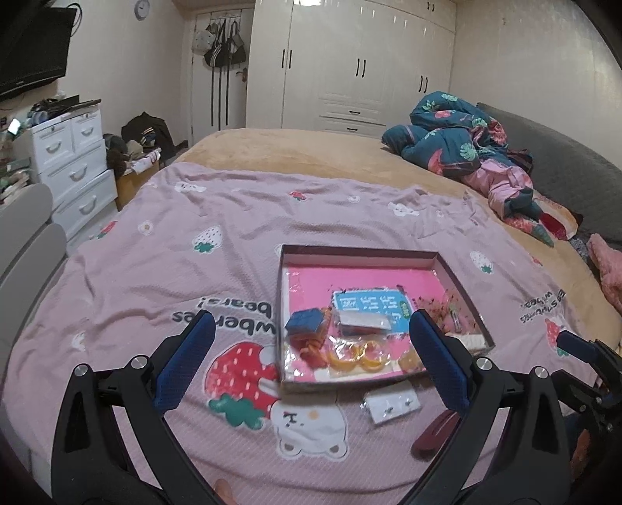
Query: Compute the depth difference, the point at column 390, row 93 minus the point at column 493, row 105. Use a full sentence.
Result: Depth-wise, the point at column 390, row 93 exceeds the point at column 493, row 105 by 0.66 m.
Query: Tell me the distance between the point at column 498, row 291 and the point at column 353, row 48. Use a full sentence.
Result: As the crow flies, the point at column 498, row 291 to the point at column 353, row 48 is 2.70 m.
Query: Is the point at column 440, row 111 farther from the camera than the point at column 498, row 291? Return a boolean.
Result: true
